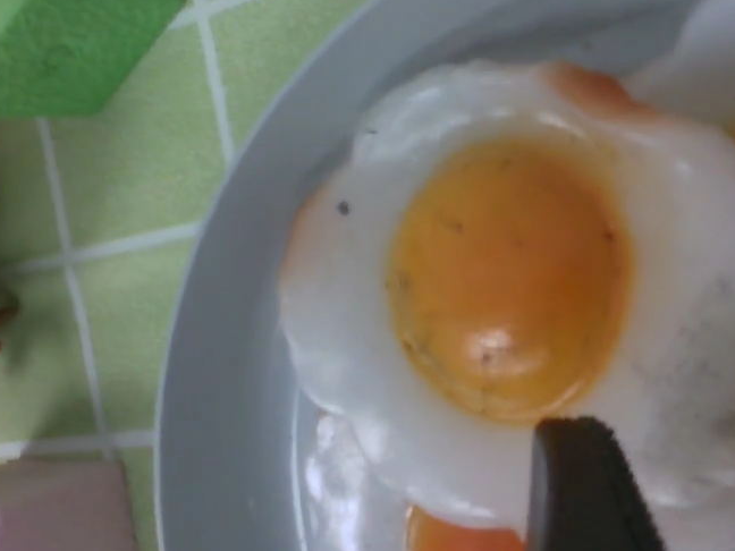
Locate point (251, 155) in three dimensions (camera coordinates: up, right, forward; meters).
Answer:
(0.019, -0.019, 0.166)

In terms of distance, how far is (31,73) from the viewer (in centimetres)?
18.6

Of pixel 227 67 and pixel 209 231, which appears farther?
pixel 227 67

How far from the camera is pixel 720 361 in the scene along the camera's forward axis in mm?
129

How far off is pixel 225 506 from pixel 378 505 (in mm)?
30

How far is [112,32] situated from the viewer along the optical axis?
0.19m

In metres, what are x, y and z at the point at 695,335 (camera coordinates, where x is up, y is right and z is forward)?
(-0.007, 0.041, 0.132)

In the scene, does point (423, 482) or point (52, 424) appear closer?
point (423, 482)

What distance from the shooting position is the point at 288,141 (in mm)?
166

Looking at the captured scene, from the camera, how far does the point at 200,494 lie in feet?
0.61

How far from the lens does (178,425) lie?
18.2 cm

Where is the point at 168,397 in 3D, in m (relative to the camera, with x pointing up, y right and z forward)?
(-0.021, -0.035, 0.180)

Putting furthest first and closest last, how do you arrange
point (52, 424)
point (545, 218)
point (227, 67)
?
point (52, 424)
point (227, 67)
point (545, 218)

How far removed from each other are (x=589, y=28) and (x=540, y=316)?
0.04 meters

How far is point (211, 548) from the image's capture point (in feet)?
0.61

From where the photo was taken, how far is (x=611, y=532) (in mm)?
92

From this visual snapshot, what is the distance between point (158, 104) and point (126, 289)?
40 millimetres

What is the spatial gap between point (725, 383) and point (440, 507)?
5.2 cm

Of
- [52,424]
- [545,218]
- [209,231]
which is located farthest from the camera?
[52,424]

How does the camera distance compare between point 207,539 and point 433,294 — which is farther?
point 207,539

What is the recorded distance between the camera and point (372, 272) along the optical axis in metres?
0.17

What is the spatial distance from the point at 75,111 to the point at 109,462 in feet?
0.24
